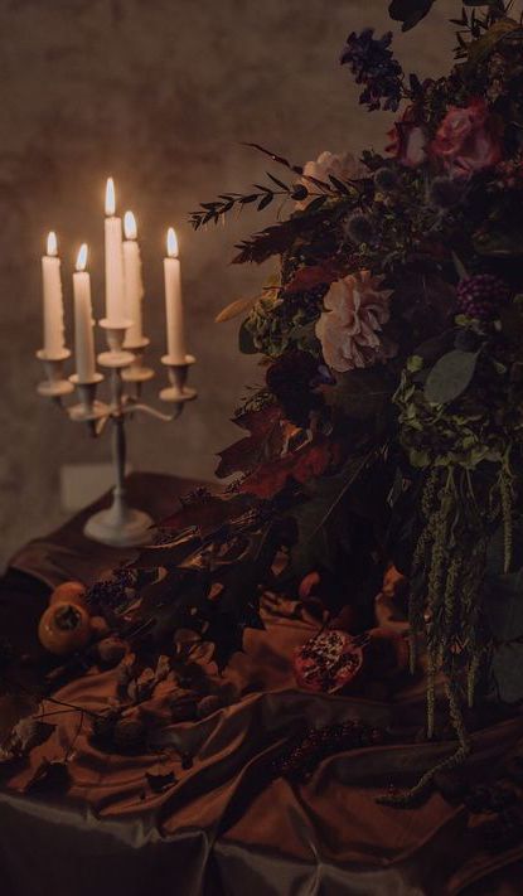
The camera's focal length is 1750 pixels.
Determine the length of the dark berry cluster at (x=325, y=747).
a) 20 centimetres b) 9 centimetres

b

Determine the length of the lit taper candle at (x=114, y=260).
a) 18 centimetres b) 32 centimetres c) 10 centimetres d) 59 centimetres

a

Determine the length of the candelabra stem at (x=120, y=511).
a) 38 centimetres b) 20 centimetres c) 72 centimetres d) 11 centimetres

b

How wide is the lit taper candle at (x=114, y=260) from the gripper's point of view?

2 centimetres

